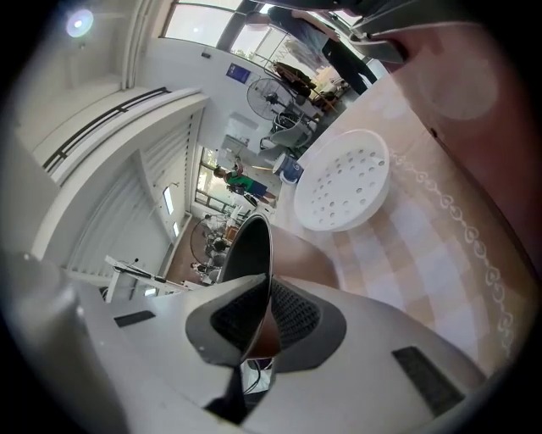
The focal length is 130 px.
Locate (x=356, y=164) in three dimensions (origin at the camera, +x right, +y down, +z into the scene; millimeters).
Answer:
(179, -103, 227)

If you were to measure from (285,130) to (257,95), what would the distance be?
176.5 centimetres

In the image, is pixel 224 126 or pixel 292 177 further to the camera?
pixel 224 126

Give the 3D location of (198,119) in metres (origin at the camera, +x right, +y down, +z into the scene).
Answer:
(-1.732, -2.273, 2.422)

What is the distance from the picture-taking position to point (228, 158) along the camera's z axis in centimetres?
292.9

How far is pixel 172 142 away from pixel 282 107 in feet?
8.170

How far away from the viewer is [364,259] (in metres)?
0.160

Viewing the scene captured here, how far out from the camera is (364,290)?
0.458 feet

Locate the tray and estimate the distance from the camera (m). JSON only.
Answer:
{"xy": [344, 180], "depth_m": 0.248}

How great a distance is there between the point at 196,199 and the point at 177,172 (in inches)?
73.41

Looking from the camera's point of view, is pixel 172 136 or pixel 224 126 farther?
pixel 224 126

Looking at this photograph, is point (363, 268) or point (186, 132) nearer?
point (363, 268)

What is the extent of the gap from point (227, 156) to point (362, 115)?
314.6 cm

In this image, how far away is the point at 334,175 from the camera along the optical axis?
279mm

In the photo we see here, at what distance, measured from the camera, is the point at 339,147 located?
0.262 metres

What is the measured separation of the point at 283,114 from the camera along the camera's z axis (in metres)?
1.227

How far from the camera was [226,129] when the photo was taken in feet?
7.945

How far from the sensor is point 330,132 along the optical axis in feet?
1.174
